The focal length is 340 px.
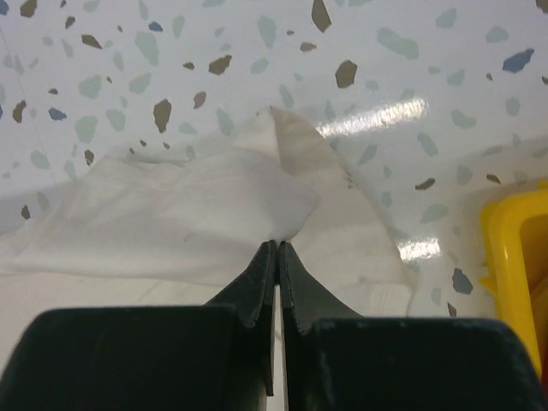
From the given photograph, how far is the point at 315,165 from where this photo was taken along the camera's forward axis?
246 mm

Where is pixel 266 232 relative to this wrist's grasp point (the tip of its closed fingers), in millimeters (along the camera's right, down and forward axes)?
(-7, -4, 63)

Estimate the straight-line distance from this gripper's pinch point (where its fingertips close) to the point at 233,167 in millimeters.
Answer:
109

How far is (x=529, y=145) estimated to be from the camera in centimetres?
22.6

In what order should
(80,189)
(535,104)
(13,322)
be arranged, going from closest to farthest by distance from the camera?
(535,104)
(80,189)
(13,322)

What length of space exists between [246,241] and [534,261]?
0.665 feet

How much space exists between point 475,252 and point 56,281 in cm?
33.9

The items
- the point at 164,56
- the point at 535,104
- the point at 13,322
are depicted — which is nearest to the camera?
the point at 535,104

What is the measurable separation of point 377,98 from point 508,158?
99 mm

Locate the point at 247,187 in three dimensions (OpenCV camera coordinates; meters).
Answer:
(-0.023, -0.016, 0.231)

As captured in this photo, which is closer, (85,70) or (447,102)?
(447,102)

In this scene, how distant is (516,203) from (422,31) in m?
0.128

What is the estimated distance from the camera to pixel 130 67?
0.838 feet

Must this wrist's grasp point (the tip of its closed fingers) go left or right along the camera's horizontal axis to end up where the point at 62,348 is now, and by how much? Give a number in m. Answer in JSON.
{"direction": "left", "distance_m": 0.019}

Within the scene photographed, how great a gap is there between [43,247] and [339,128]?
24.7cm

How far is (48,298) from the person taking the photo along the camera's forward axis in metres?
0.294

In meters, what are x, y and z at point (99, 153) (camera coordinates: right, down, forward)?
(-0.147, -0.046, 0.271)

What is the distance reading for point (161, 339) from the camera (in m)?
0.032

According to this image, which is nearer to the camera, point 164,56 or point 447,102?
point 447,102

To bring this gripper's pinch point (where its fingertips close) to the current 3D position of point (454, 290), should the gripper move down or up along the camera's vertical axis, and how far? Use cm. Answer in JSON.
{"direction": "down", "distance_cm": 4.2}

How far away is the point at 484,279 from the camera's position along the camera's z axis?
23.0 centimetres

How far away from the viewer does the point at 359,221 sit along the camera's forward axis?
24.9 centimetres

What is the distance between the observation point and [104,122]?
0.873 feet

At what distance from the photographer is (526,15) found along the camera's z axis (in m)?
0.213

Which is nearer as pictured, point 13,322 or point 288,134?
point 288,134

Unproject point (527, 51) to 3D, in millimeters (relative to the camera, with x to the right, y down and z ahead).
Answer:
(161, -104, 217)

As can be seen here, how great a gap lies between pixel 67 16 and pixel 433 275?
341 millimetres
